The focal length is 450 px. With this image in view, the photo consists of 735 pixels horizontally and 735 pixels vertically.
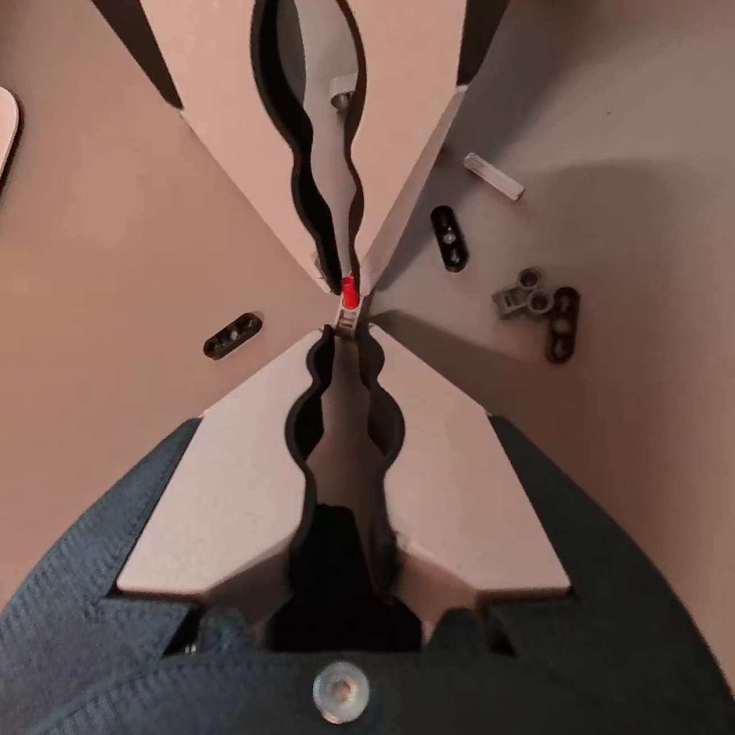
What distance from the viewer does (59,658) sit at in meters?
0.053

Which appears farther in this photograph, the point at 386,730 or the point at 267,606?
the point at 267,606

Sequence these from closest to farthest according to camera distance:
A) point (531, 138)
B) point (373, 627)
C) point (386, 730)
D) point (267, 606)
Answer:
point (386, 730)
point (267, 606)
point (373, 627)
point (531, 138)

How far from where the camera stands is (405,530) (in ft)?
0.232

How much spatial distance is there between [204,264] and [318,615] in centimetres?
13.2

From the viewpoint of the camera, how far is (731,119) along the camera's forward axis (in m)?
0.146

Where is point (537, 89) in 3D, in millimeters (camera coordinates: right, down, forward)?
(59, -96, 163)

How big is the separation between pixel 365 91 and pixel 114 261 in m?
0.141

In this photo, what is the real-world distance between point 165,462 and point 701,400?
0.138m

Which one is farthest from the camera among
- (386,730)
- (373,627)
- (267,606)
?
(373,627)

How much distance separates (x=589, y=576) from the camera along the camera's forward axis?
6.6cm

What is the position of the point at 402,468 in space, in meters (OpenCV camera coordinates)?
(0.006, 0.019, 0.082)

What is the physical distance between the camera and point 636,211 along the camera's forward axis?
0.477 feet

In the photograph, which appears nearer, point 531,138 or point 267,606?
point 267,606

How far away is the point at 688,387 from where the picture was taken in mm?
130

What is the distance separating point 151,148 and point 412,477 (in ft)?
0.635

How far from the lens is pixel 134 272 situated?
0.182 meters

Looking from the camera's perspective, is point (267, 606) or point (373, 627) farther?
point (373, 627)

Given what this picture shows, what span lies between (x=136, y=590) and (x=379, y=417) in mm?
62

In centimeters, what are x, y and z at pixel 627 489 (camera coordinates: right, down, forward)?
(7.1, 3.4, 12.7)

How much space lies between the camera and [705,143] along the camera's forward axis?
0.479 feet

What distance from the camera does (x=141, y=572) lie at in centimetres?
6.3

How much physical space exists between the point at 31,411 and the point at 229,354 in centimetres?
9.0
